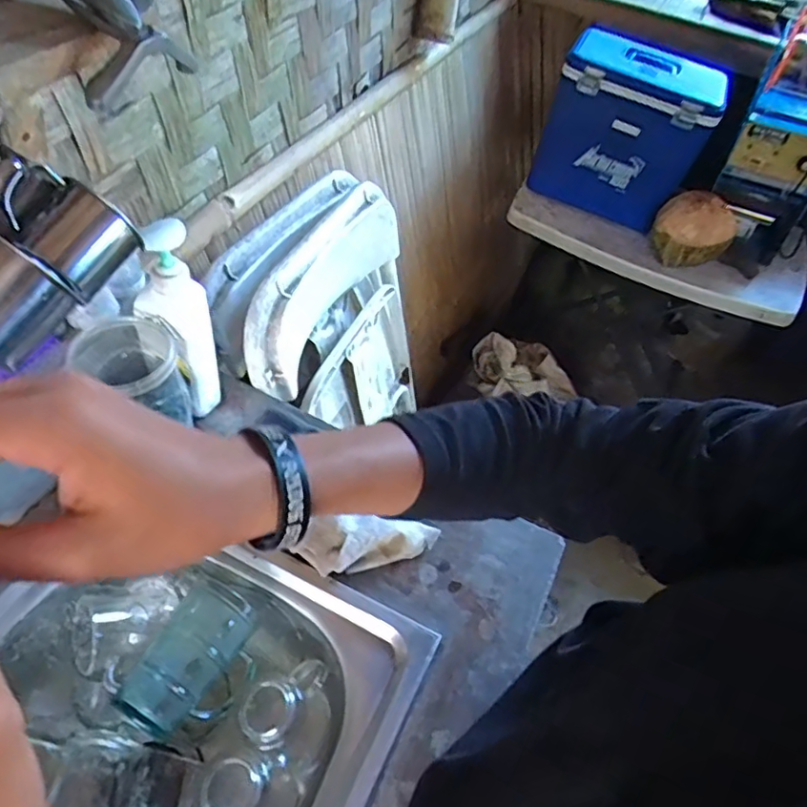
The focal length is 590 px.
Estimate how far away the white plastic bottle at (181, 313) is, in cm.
63.2
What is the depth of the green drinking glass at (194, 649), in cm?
53.1
